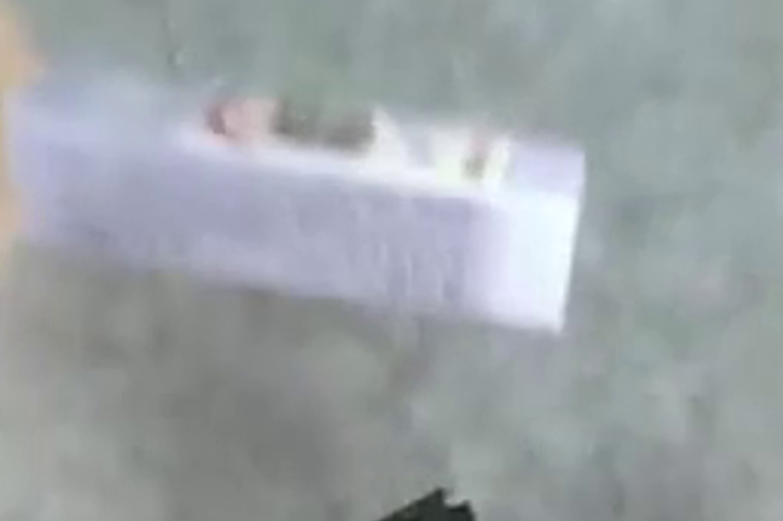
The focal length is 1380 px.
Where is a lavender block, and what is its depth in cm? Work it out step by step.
Pixel: (300, 196)
Endpoints: (13, 152), (574, 234)
Apparent size = √((574 − 13)² + (234 − 152)²) = 567 px
True size ≈ 6.3 cm
Depth = focal length × true size / apparent size = 1380 × 6.3 / 567 = 15.3 cm
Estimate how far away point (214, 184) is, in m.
0.155
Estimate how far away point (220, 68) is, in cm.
14.7
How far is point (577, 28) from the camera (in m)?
0.142
